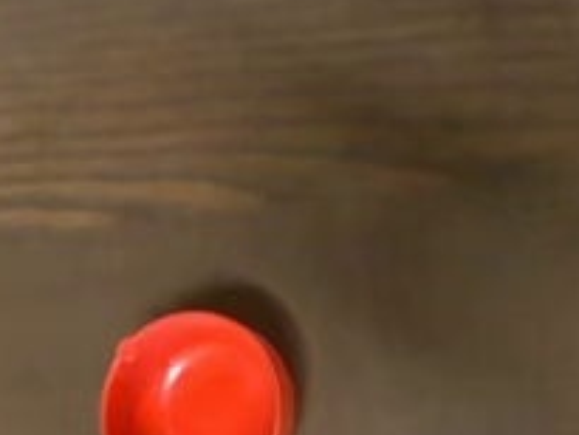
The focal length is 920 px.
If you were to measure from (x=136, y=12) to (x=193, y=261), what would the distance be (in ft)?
0.377

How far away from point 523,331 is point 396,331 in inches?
1.79

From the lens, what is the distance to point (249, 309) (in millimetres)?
348

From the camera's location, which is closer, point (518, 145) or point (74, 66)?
point (518, 145)

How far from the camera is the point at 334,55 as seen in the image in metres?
0.370

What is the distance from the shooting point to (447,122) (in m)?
0.350

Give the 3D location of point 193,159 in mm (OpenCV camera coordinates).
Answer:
(-37, -23, 372)

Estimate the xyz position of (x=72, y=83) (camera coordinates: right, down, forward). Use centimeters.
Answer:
(-9.0, -5.6, 39.6)

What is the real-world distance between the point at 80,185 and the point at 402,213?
0.132m

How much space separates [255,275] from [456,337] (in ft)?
0.260

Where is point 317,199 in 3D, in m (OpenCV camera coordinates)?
(0.012, -0.007, 0.354)

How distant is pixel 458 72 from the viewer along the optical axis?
1.166ft

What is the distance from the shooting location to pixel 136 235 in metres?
0.368

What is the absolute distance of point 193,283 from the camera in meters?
0.356

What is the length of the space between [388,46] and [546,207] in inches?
3.61

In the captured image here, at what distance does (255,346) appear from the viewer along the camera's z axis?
1.020 ft

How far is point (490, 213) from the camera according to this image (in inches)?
13.21

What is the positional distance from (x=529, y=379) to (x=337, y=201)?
0.321 ft

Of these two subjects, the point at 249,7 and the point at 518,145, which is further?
the point at 249,7

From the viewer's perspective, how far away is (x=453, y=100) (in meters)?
0.352
